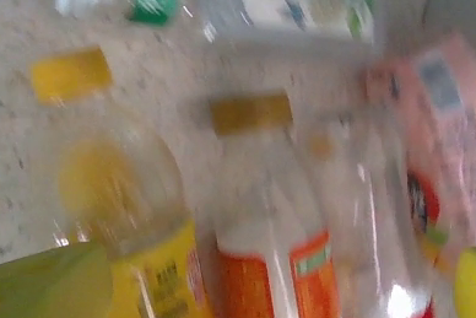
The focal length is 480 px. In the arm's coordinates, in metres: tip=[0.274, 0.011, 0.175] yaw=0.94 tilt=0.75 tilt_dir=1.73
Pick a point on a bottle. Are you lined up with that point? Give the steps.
Bottle: at (271, 236)
Where the gripper would land, going straight down: (112, 183)
Gap right in the picture ≈ 0.069 m
Gap up in the picture ≈ -0.028 m
Picture right, in the arm's axes = (cos(yaw), sin(yaw)) = (cos(0.94), sin(0.94)) = (0.590, 0.808)
Picture up, in the arm's axes = (-sin(yaw), cos(yaw)) = (-0.808, 0.590)
Move = gap right * picture right + gap up * picture up = 0.069 * (0.590, 0.808) + (-0.028) * (-0.808, 0.590) = (0.063, 0.039) m
Goal = tip + move = (0.274, 0.011) + (0.063, 0.039) = (0.337, 0.050) m
Distance to move = sqrt(0.063^2 + 0.039^2) = 0.074 m
Lined up (within 0.02 m)? 0.074 >= 0.02, so no
